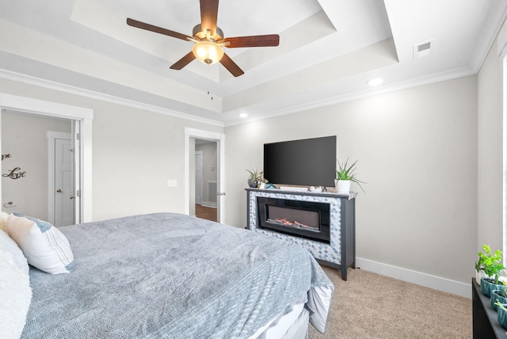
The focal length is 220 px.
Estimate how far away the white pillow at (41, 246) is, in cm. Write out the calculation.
Opposite edges: (1, 228), (73, 254)
Actual size ≈ 37.2 cm
Apparent size = √((73 - 1)² + (254 - 228)²) = 77 px
Depth = focal length · actual size / apparent size = 220 · 37.2 / 77 = 106.3 cm
